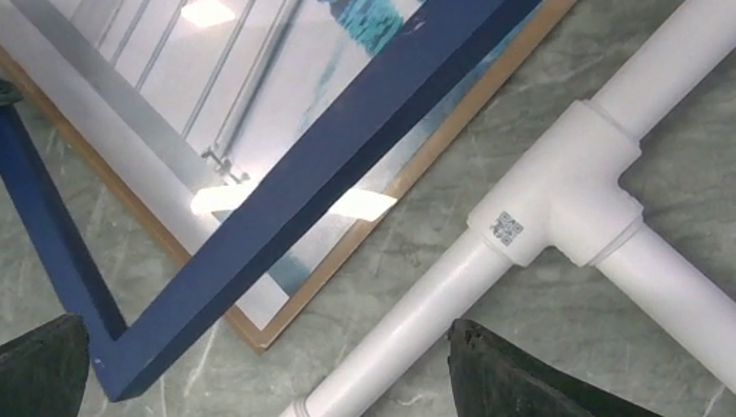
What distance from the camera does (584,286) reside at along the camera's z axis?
0.287m

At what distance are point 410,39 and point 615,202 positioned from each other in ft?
0.341

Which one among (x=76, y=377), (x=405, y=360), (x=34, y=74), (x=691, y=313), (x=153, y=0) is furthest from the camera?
(x=34, y=74)

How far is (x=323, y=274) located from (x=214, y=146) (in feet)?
0.309

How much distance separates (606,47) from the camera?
0.282m

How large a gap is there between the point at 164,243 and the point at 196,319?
117mm

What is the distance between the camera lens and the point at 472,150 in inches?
11.83

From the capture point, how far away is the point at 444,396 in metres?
0.307

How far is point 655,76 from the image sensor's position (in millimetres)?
253

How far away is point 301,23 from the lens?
323 millimetres

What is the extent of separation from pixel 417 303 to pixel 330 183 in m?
0.082

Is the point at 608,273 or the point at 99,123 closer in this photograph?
the point at 608,273

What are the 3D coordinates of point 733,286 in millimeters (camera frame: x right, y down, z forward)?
(147, 32, 269)

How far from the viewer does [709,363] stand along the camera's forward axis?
0.251 meters

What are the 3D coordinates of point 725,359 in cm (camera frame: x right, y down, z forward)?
(13.4, 5.7, 24.7)

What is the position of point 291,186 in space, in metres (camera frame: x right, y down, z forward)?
(-0.030, -0.008, 0.236)

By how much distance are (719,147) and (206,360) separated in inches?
10.78

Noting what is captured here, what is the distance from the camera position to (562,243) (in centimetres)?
26.4

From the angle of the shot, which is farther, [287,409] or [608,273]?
[287,409]

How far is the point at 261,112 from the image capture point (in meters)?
0.331

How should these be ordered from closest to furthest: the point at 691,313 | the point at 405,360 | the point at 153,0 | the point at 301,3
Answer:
the point at 691,313, the point at 405,360, the point at 301,3, the point at 153,0

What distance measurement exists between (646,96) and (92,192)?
30.5 centimetres

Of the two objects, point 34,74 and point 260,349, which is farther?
point 34,74
